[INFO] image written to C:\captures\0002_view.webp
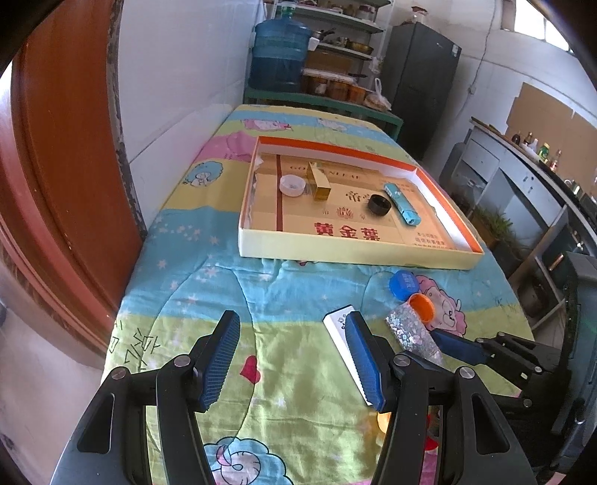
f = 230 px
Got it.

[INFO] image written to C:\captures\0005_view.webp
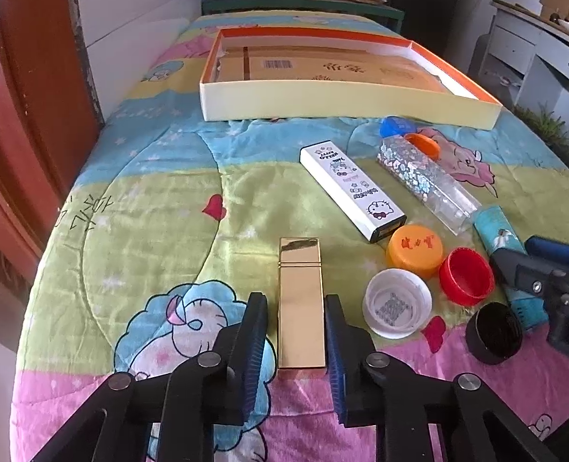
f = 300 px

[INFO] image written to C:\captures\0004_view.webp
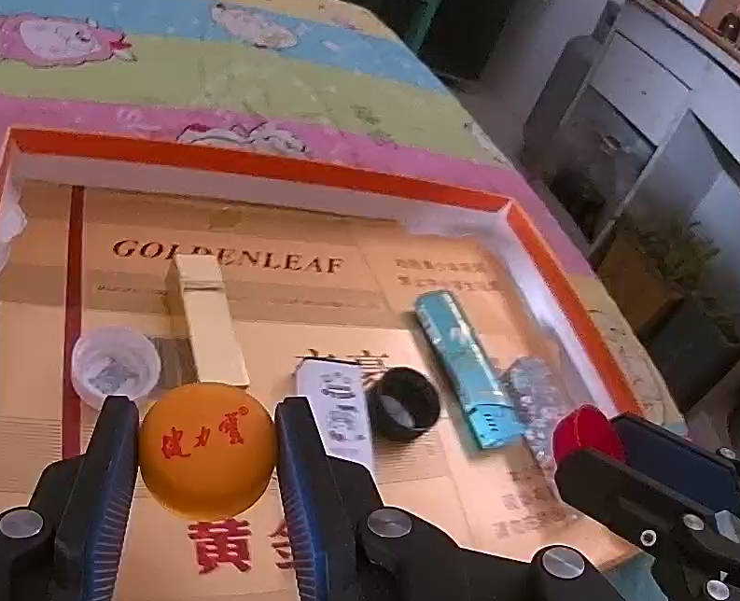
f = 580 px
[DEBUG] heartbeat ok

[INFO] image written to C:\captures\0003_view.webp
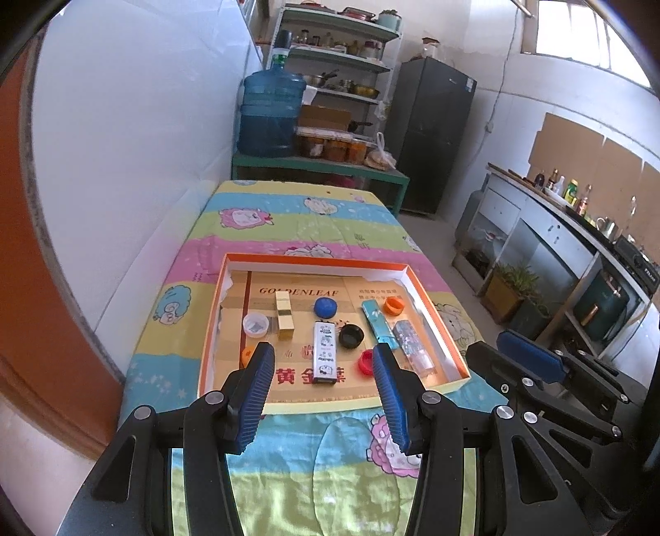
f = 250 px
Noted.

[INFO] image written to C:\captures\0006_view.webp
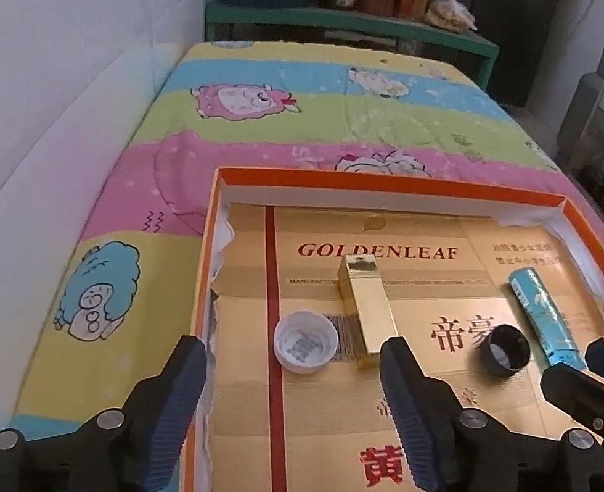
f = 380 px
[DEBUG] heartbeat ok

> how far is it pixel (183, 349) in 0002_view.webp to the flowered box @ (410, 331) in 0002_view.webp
0.171 m.
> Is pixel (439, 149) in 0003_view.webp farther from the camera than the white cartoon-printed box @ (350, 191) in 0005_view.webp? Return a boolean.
True
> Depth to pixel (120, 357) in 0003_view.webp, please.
0.200 m.
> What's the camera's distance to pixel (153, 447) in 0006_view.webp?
0.069 m.
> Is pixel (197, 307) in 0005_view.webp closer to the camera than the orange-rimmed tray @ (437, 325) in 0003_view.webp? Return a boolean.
True
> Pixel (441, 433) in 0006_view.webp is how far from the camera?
0.073 m.
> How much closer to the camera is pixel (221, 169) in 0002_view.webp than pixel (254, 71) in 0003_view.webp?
0.593 m.
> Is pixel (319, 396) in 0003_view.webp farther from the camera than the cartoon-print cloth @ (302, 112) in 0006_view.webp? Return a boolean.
False
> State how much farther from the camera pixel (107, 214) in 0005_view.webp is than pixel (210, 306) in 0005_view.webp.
0.031 m.
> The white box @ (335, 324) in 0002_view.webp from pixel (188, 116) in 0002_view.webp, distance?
0.330 m.
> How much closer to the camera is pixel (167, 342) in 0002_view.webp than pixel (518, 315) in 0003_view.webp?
0.931 m.
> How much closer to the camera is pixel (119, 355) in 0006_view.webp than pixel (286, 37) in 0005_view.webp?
0.193 m.
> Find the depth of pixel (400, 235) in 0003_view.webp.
0.597 m.
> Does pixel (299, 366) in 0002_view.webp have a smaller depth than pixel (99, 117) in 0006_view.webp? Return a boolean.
True
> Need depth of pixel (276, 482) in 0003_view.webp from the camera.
0.172 m.
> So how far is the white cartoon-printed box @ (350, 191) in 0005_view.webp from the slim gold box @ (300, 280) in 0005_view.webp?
0.070 m.
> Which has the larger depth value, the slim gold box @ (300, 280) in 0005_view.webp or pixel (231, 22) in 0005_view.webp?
Pixel (231, 22) in 0005_view.webp.
